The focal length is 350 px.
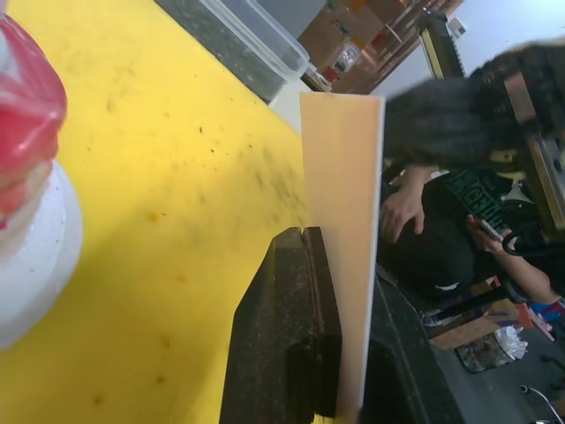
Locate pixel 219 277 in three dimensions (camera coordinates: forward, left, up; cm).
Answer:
(18.9, 3.6, -3.5)

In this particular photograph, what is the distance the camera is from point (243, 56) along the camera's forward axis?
0.36m

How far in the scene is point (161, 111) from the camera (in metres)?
0.24

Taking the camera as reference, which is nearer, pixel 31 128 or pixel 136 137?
pixel 31 128

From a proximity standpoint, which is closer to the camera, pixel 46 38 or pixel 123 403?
pixel 123 403

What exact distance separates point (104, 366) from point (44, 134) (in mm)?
84

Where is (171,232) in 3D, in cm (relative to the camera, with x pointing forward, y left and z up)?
(18.5, 6.1, -1.1)

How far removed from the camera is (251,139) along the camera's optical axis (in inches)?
12.01

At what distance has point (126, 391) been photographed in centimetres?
12.7

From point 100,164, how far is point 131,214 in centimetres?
3.2

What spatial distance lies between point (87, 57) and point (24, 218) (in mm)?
157

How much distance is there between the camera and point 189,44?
0.34m

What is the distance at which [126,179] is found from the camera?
186 mm

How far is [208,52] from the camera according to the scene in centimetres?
36.1

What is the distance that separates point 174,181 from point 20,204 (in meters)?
0.11

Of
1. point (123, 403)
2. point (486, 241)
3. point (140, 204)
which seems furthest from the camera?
point (486, 241)

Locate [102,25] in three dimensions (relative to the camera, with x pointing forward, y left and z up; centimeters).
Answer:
(25.7, 13.7, 14.1)

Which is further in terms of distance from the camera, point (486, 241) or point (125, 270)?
point (486, 241)

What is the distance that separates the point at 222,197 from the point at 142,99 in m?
0.09

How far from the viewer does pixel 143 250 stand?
0.17 meters

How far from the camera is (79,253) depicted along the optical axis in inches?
5.77

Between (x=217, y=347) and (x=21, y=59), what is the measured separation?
13.3cm

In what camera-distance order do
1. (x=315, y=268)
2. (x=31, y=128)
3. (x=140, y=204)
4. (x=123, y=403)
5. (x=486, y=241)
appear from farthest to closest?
(x=486, y=241) > (x=140, y=204) > (x=123, y=403) > (x=31, y=128) > (x=315, y=268)
